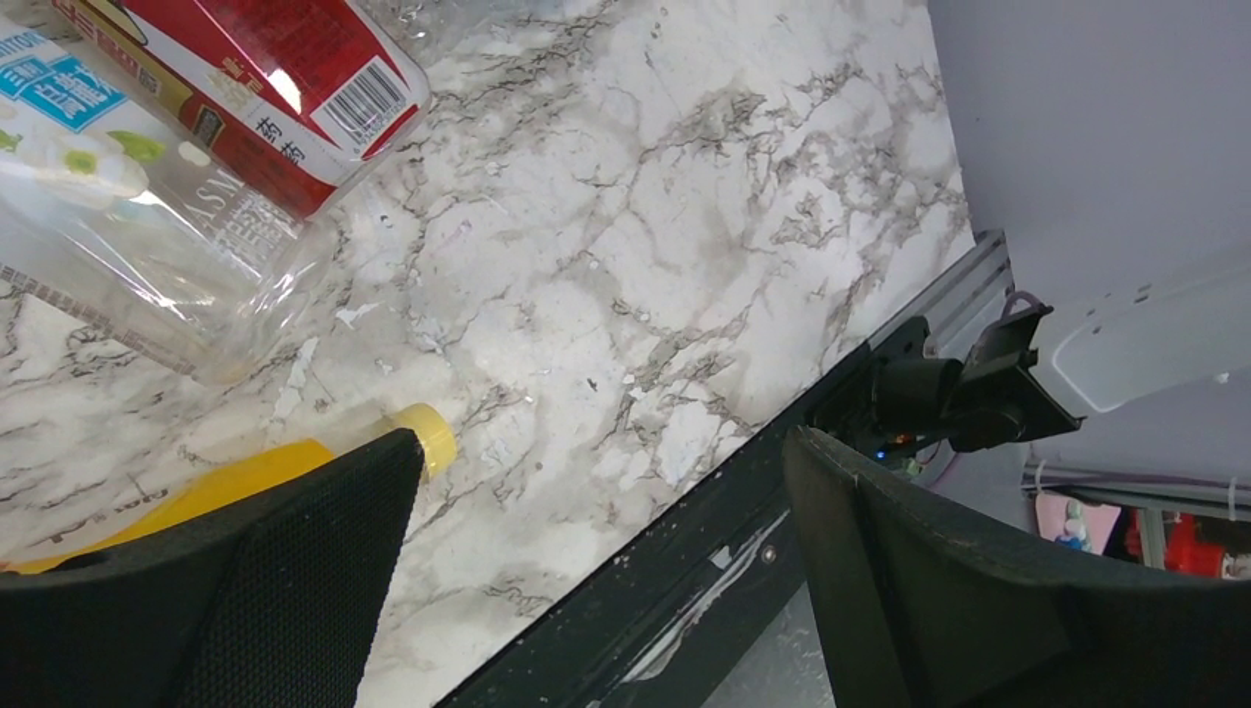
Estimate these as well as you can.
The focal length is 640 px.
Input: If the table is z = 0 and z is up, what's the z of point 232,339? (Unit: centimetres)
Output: 5.8 cm
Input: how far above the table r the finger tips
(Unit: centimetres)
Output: 16.2 cm
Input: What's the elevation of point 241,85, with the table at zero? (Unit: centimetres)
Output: 6.2 cm
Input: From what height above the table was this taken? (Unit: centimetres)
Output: 28.1 cm
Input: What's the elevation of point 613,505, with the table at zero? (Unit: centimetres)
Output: 0.0 cm
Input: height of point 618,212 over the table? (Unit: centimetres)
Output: 0.0 cm
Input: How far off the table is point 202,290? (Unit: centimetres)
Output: 6.3 cm
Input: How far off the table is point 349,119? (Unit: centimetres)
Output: 6.8 cm
